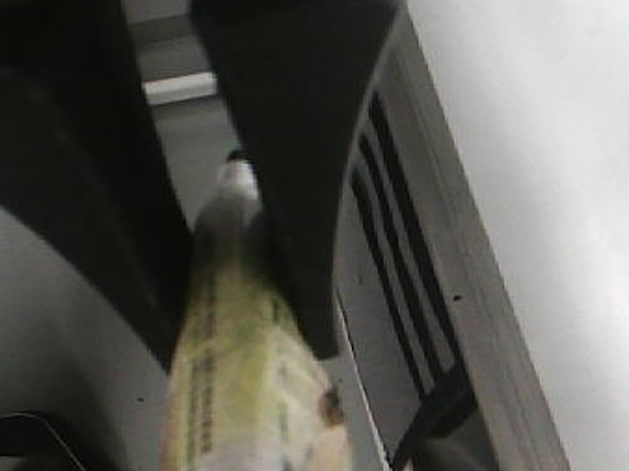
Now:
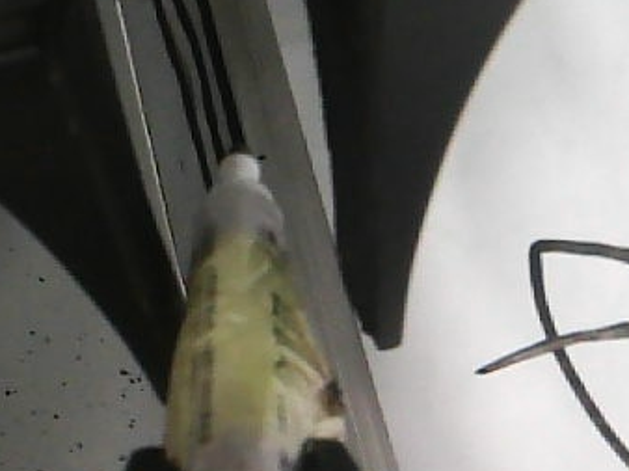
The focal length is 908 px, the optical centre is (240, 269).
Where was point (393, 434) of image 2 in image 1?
out of view
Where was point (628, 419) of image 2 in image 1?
out of view
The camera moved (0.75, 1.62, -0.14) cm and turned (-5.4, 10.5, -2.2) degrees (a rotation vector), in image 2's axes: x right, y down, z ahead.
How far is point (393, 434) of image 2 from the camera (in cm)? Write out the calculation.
In image 1: out of view, so can't triangulate
Depth by eye ≈ 26.9 cm
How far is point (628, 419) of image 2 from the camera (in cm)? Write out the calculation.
In image 1: out of view, so can't triangulate
Depth by eye ≈ 22.8 cm
